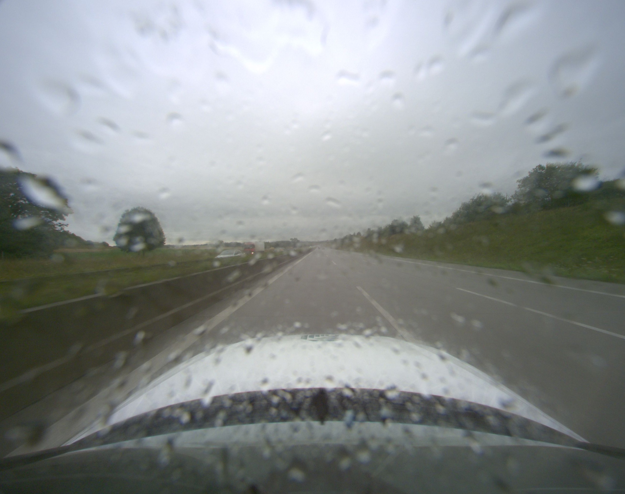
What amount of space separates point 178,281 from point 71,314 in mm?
2224

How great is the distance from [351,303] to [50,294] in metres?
5.62

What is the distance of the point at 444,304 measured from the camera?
608cm

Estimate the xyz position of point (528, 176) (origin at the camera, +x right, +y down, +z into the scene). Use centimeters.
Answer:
(2531, -808, 2790)

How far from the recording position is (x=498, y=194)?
116ft

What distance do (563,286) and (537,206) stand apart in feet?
88.6

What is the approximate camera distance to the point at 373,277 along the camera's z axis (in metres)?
11.2

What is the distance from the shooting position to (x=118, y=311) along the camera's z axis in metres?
3.54

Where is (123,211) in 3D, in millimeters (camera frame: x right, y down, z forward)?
(-34782, -6028, 42040)

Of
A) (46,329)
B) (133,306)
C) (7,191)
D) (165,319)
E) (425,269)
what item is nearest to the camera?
(46,329)

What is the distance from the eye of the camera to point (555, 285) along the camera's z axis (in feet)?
28.2

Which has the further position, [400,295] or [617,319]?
[400,295]

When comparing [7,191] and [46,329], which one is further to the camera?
[7,191]

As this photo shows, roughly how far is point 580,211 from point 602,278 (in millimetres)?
16683

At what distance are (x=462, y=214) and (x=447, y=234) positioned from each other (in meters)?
8.03

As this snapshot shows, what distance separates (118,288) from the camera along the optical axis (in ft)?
12.5

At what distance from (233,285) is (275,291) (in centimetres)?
145

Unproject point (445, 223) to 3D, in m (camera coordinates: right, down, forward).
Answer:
(26.45, -4.44, 48.06)

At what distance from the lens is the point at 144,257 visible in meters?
35.4

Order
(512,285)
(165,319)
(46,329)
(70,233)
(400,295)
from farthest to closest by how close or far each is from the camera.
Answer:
(70,233), (512,285), (400,295), (165,319), (46,329)

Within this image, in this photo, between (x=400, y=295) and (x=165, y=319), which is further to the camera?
(x=400, y=295)

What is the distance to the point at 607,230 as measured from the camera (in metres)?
15.7

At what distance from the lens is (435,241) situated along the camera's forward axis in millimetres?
38027
